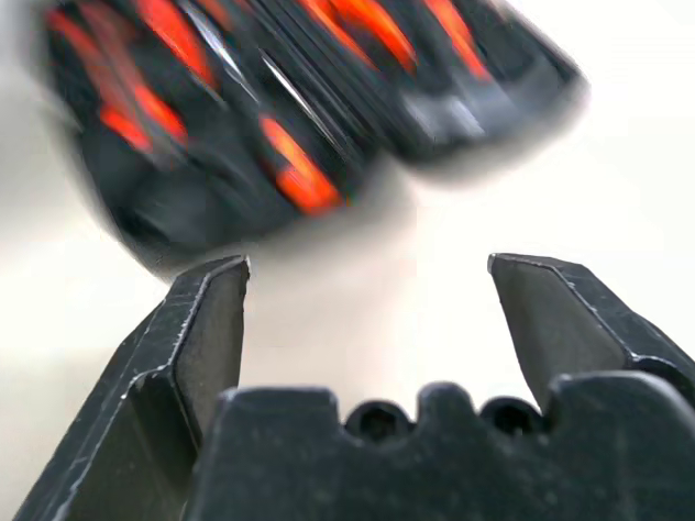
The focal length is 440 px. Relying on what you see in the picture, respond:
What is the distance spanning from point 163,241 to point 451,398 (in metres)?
0.169

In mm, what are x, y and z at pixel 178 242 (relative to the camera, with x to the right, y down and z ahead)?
(-77, -8, 196)

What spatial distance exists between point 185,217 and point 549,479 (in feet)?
0.627

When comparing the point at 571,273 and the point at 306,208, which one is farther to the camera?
the point at 306,208

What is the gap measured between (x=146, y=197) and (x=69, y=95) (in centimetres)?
9.7

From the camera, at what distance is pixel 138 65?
25.5 cm

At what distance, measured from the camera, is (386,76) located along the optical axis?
0.875 ft

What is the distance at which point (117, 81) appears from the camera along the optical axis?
0.814 ft

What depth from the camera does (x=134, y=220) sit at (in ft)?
0.660

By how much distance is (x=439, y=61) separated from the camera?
27.8 cm

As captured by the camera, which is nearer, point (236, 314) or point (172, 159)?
point (236, 314)

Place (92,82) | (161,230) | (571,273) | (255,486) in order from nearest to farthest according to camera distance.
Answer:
1. (255,486)
2. (571,273)
3. (161,230)
4. (92,82)

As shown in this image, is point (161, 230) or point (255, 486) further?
point (161, 230)

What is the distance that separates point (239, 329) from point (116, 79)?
0.742ft

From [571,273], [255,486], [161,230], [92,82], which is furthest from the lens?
[92,82]

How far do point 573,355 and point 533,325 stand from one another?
0.045 feet

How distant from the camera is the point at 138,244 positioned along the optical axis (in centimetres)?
19.3

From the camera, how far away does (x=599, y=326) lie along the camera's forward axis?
65 millimetres

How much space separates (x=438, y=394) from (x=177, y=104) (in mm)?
239

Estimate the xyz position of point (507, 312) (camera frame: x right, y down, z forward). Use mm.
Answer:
(36, 12, 98)

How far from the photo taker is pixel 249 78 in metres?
0.258

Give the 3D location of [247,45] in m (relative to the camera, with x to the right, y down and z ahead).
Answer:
(-0.063, -0.135, 0.269)

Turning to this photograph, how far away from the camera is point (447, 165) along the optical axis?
24.3cm
